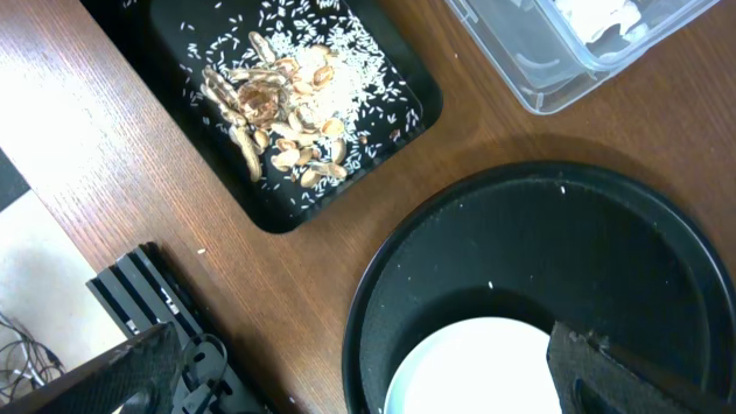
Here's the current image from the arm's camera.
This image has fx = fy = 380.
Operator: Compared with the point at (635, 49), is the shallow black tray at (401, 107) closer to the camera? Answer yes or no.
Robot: No
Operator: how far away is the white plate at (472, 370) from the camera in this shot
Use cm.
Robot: Close to 35.7 cm.
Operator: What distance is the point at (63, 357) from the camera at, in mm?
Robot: Approximately 1204 mm.
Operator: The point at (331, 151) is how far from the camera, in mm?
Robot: The point at (331, 151) sits about 344 mm away.
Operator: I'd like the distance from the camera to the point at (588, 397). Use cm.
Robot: I'd estimate 8.2 cm.
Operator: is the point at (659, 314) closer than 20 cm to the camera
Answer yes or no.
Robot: No
